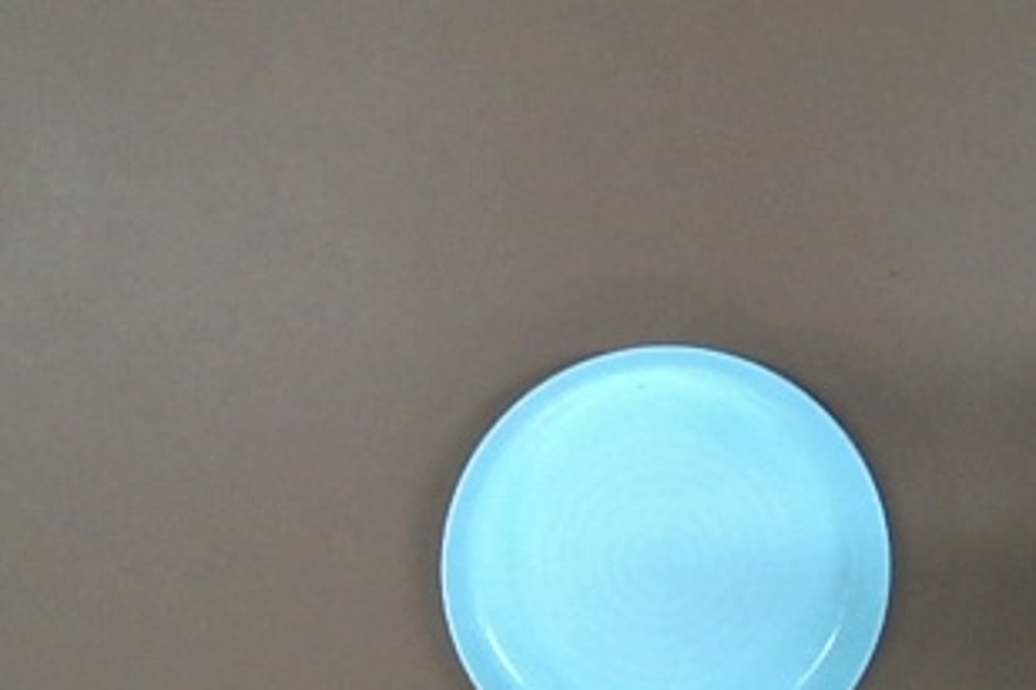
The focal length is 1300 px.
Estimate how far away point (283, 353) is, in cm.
55.4
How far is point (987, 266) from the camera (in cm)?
55.2
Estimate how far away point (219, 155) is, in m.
0.550
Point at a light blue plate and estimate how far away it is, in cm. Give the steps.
Location: (665, 571)
Edges: (440, 567), (890, 567)
Span in the image = 890 - 440 = 450 px
Real span ~ 18.7 cm
Distance from the camera = focal length * real span / span in the image = 1300 * 18.7 / 450 = 54.0 cm
